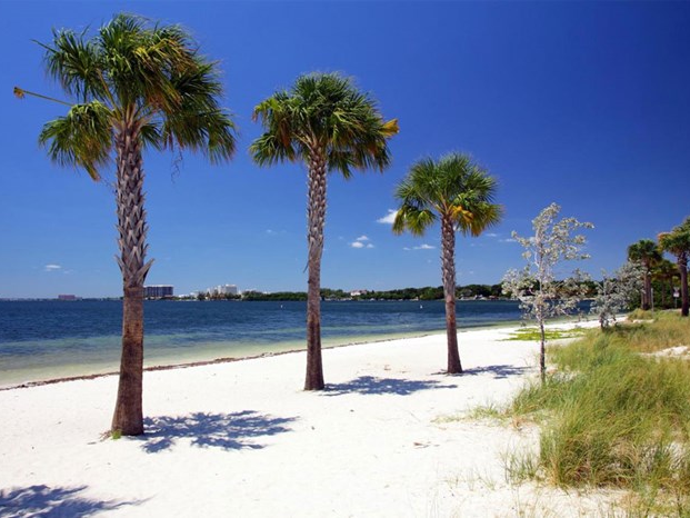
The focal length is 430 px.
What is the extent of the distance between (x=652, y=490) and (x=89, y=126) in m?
9.89

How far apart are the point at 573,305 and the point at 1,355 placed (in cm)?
3077

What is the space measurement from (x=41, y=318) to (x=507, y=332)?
70.7 metres

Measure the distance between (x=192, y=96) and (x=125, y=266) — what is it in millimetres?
3715

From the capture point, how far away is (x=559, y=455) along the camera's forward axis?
5396mm

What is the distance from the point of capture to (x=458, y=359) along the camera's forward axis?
15.4 metres

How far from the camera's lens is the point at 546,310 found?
436 inches

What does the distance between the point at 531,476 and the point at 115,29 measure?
31.9 ft

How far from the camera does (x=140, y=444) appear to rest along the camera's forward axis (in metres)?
7.70

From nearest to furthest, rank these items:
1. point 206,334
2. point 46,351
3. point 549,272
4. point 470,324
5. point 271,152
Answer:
point 549,272
point 271,152
point 46,351
point 206,334
point 470,324

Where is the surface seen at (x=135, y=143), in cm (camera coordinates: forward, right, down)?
(839, -413, -226)

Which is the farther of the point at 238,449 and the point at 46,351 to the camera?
the point at 46,351

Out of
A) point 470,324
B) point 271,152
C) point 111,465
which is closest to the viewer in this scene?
point 111,465

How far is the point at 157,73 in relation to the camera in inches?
299

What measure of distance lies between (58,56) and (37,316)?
8524cm

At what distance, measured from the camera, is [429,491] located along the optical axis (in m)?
5.23

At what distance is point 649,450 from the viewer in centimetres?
543

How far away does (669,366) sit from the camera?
1044 centimetres

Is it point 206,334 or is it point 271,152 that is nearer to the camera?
point 271,152

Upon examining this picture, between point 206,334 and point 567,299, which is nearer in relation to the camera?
point 567,299

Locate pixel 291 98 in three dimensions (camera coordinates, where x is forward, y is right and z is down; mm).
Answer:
(12138, -1507, -4509)

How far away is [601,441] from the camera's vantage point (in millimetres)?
5472

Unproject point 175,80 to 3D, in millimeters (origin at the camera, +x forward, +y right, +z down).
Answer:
(8602, -3422, -3586)
